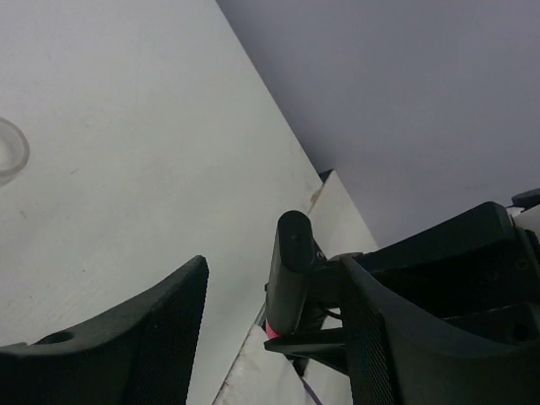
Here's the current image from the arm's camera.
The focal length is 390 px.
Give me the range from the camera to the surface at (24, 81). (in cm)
Approx. 35.7 cm
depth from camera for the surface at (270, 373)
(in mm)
Approx. 486 mm
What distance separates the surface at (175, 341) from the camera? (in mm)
Approx. 107 mm
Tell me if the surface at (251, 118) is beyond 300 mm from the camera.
Yes
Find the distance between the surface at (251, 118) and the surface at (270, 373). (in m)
Approx. 0.380 m
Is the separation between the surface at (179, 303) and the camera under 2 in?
No
